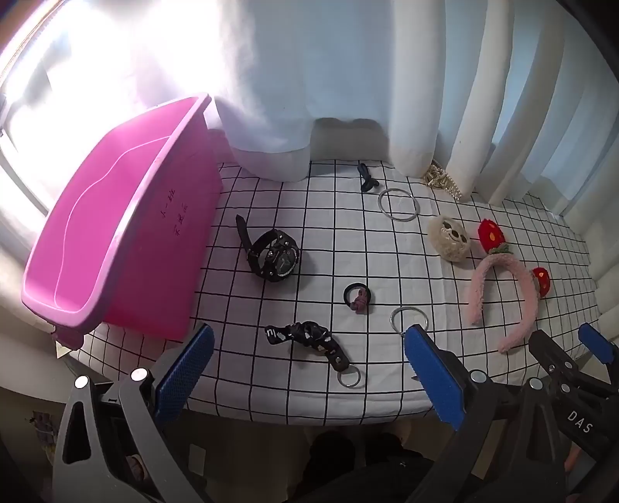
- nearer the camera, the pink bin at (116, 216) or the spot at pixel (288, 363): The spot at pixel (288, 363)
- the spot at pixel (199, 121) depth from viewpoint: 263 mm
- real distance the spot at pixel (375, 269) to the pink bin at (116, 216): 467 mm
